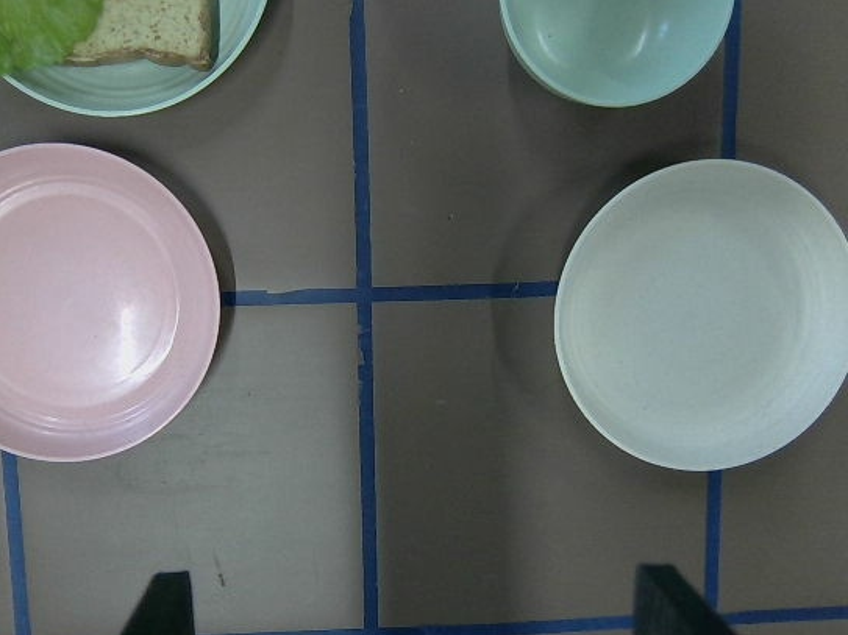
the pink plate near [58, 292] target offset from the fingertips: left by 20.7 centimeters; up by 4.3 centimeters; forward by 31.8 centimeters
